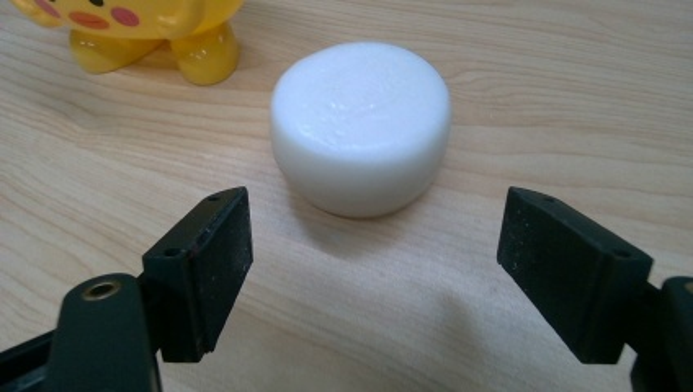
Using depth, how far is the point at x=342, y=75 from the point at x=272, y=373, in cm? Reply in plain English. approx 10.0 centimeters
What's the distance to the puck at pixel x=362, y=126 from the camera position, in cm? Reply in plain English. I'd say 11.2 centimeters.
